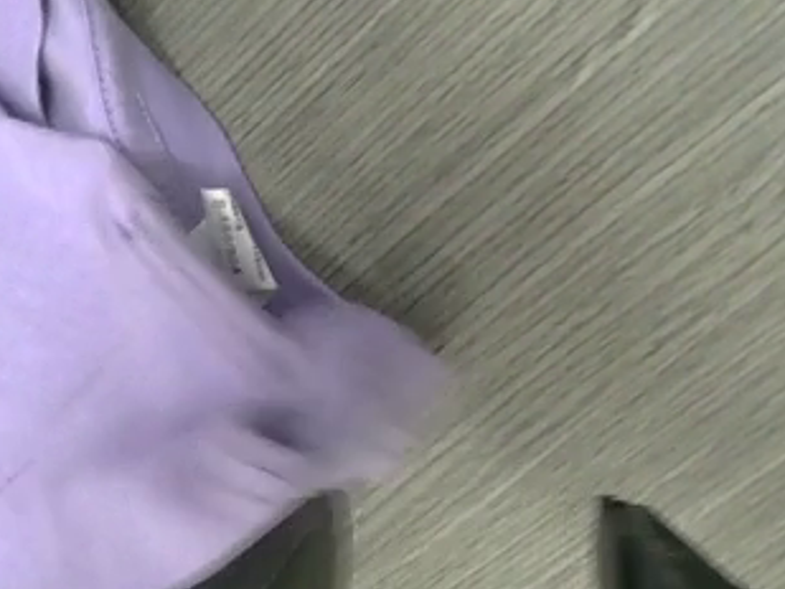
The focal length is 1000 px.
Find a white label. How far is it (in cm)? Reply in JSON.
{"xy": [222, 234], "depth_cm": 23.8}
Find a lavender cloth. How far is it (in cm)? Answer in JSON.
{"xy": [87, 417], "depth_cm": 26.1}
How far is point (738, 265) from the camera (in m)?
0.225
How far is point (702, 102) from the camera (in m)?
0.216
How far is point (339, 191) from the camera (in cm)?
23.4
